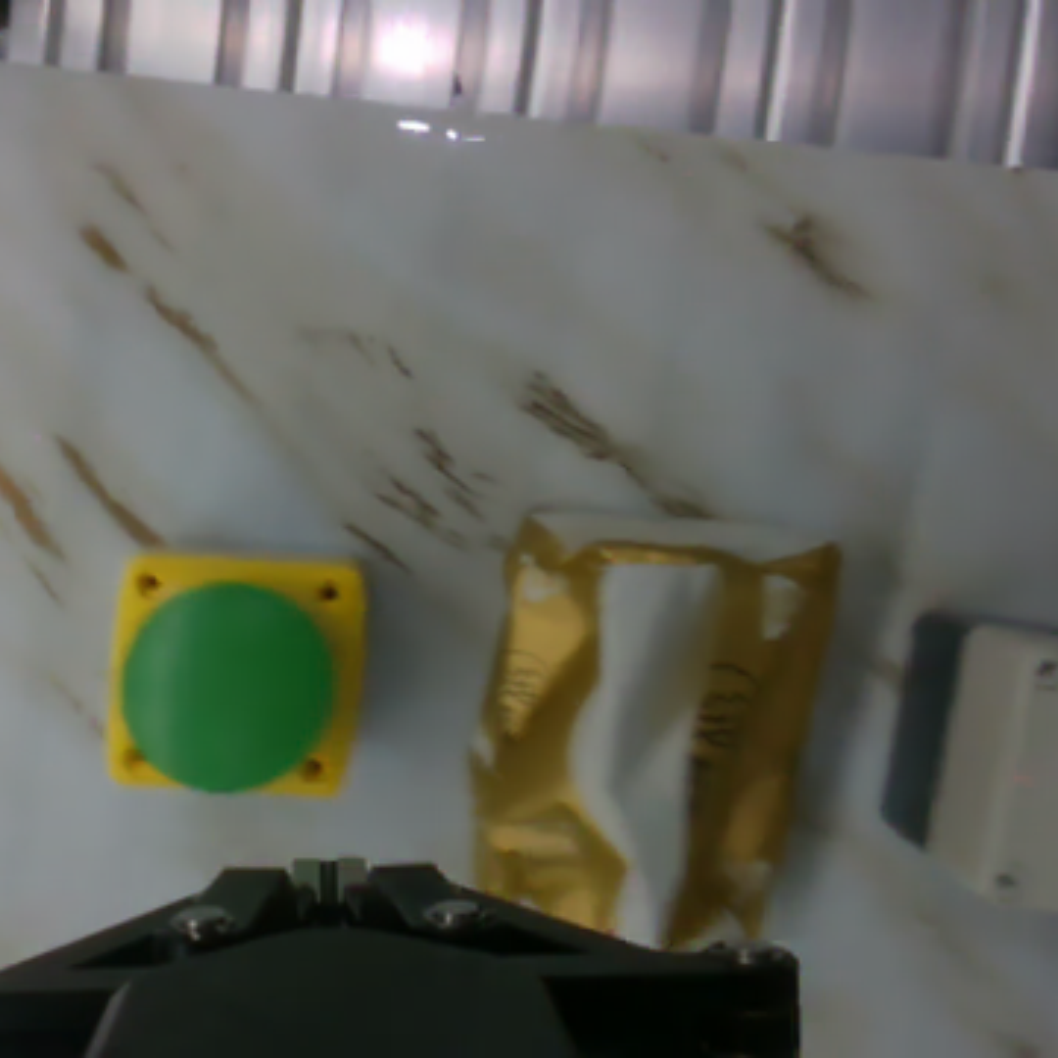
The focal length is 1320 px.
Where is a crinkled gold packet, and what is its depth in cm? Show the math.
Location: (668, 627)
Endpoints: (486, 696), (796, 750)
Apparent size = sqrt((796 - 486)**2 + (750 - 696)**2) = 315 px
Physical size ~ 9.7 cm
Depth = focal length * physical size / apparent size = 1320 * 9.7 / 315 = 40.6 cm
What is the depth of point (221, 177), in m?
0.449
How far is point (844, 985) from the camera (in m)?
0.457
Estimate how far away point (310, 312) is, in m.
0.450
